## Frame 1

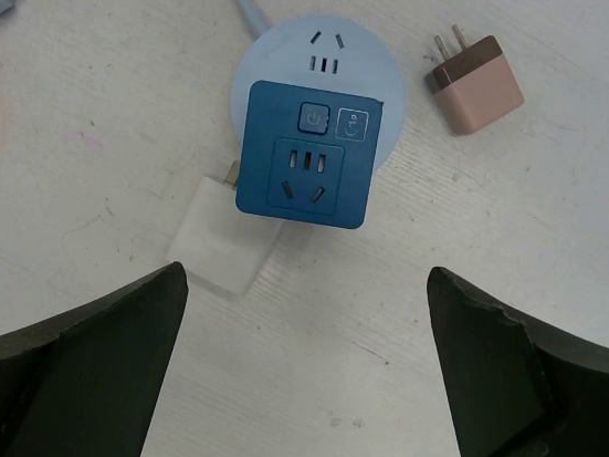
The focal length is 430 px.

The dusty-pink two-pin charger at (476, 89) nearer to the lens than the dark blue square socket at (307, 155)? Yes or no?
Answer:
no
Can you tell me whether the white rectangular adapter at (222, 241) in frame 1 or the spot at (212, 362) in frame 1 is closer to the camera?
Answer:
the white rectangular adapter at (222, 241) in frame 1
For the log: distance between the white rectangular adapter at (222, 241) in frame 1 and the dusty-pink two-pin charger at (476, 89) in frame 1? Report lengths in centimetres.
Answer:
17.2 cm
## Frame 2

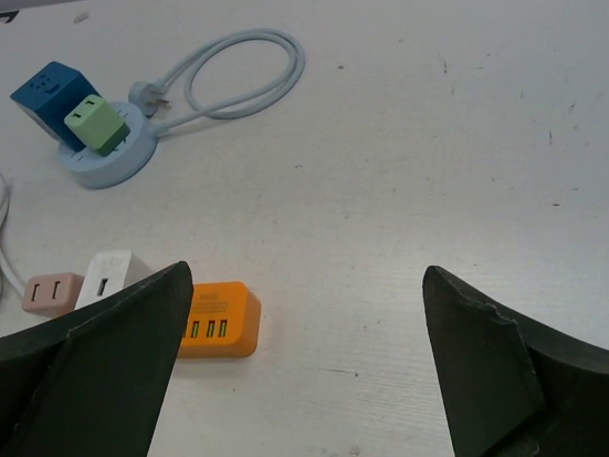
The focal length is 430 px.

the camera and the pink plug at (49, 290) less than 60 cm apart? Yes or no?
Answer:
yes
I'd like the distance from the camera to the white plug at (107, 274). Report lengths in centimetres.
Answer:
29.0 cm
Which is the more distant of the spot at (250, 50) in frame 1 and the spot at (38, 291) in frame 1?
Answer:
the spot at (38, 291) in frame 1
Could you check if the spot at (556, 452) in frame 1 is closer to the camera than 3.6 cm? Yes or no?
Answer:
no
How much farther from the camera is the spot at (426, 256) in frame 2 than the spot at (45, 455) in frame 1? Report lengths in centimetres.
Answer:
25.3 cm
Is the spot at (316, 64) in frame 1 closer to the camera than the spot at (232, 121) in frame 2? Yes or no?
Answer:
yes
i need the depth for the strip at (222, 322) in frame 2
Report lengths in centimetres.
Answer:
31.6 cm
